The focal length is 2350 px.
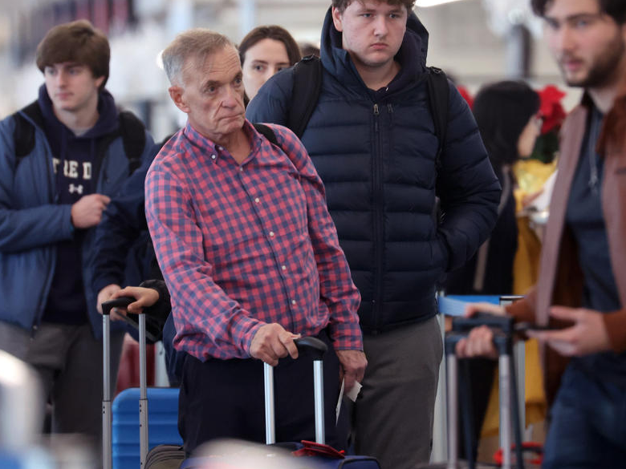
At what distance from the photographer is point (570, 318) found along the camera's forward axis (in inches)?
166

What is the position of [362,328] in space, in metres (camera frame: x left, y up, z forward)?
(-0.14, -0.26, 6.57)

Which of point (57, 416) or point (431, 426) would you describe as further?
point (57, 416)

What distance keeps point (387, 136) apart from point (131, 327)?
1.73 metres

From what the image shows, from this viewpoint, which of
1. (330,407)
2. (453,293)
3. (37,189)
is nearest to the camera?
(330,407)

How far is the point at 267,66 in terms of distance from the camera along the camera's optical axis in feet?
27.9

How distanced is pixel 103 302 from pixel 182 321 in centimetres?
121

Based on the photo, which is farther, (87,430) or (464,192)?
(87,430)

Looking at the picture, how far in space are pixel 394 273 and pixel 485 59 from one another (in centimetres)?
4376

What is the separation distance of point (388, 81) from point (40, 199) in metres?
1.86

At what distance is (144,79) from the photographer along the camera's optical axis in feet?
102

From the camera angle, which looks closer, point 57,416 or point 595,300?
point 595,300

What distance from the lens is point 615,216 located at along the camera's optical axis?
4.10 m

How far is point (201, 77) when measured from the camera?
5885 mm

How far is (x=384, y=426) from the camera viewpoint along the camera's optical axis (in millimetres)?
6650

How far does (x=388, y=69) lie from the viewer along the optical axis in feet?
21.7

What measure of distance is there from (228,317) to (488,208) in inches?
65.6

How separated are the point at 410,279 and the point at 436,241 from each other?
0.24 m

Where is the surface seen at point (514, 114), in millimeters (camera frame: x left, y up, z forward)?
(-840, 501, 9795)

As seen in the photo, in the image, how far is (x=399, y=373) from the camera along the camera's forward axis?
6.59m

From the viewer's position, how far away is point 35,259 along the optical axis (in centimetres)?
792

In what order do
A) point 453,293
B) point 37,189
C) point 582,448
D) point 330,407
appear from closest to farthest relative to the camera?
point 582,448 < point 330,407 < point 37,189 < point 453,293

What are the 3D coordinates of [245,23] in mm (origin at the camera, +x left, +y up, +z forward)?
(981, 3055, 34074)
